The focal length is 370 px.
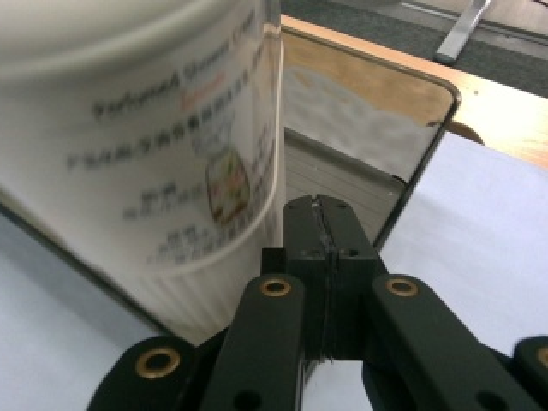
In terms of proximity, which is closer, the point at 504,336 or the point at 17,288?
the point at 504,336

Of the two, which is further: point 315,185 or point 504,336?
point 315,185

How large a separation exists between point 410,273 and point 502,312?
48 millimetres

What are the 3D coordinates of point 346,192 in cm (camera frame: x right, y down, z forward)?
(4.5, -0.8, 22.7)

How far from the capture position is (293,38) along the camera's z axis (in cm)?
19.8

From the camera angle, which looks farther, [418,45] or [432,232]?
[418,45]

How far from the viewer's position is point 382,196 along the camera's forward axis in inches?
8.81

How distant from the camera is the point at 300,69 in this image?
211mm

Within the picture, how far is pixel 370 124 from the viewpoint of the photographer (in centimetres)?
21.1

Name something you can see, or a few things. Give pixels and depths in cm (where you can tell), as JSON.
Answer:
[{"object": "cream bottle", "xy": [115, 139]}, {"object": "basket", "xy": [399, 129], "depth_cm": 20.2}]

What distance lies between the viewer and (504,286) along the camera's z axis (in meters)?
0.192

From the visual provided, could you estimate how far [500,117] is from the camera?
28.1 centimetres

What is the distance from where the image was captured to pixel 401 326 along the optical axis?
60 millimetres

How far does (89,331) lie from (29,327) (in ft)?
0.106

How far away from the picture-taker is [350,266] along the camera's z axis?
0.255 ft

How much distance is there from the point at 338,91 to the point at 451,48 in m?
1.249

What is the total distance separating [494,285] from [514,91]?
0.612 ft

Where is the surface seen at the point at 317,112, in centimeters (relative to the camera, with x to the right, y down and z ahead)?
(2.7, -5.7, 22.8)
